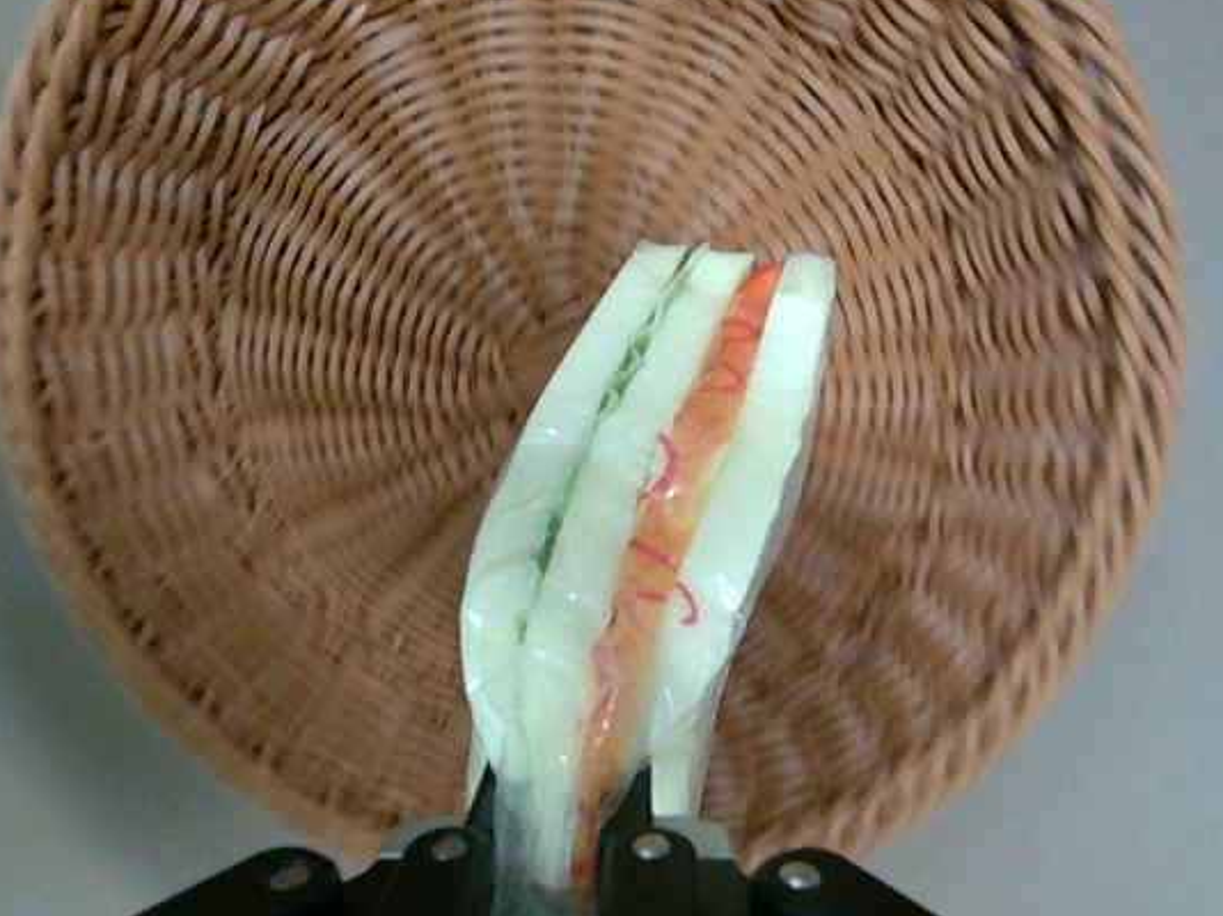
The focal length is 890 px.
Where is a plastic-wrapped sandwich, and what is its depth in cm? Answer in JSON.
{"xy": [649, 486], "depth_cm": 14.8}
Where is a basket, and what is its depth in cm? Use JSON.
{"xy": [324, 184], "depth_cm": 24.8}
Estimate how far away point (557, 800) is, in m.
0.130
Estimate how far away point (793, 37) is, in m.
0.228
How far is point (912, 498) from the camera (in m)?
0.255
